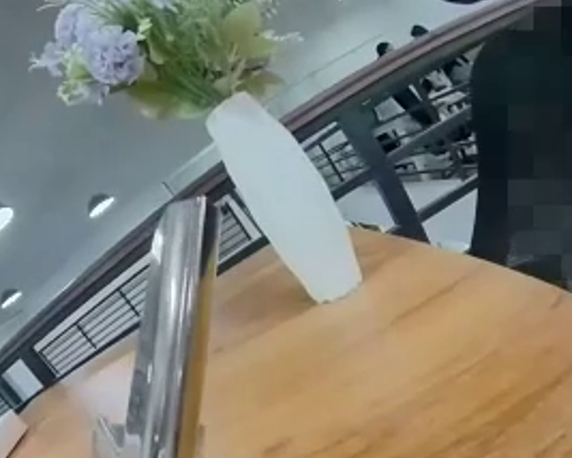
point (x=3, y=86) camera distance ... 264.8 centimetres.
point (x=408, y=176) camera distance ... 392.2 centimetres.
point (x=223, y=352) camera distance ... 35.6 centimetres.
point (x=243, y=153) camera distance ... 31.4 centimetres.
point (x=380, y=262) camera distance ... 37.8 centimetres.
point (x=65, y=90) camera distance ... 27.2 centimetres.
